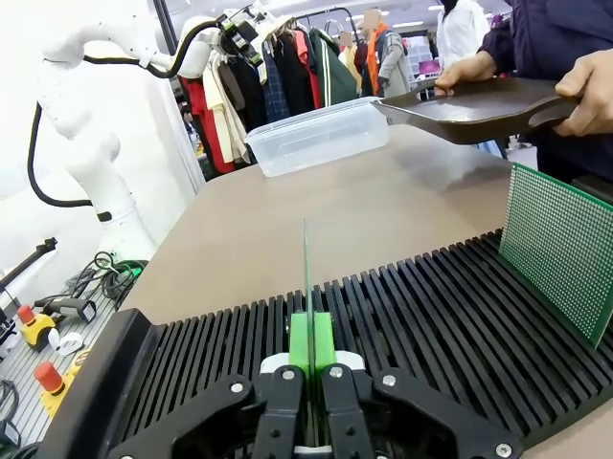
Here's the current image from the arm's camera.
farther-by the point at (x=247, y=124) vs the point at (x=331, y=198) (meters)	1.409
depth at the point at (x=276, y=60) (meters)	1.753
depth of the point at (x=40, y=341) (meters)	0.603
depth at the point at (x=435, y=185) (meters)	0.464
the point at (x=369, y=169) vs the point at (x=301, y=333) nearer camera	point at (x=301, y=333)
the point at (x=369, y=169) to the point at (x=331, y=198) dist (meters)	0.132
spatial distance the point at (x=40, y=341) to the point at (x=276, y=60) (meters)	1.744
